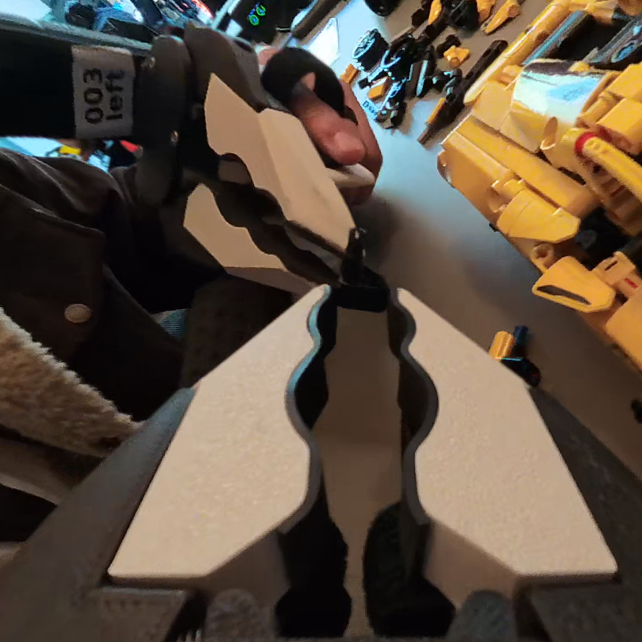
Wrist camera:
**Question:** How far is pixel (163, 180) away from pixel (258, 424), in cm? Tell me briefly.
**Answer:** Straight-line distance, pixel (163, 180) to pixel (258, 424): 17.8 cm.

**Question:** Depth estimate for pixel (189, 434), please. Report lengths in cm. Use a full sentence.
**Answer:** Pixel (189, 434) sits 8.7 cm from the camera.

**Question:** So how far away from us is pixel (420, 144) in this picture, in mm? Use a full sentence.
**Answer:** Pixel (420, 144) has a depth from the camera of 312 mm.

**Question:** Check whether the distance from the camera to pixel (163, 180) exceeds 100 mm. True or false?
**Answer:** true

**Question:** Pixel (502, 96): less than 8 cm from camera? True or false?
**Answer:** false

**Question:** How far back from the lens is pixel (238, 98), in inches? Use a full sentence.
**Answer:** The camera sees pixel (238, 98) at a depth of 7.3 in.

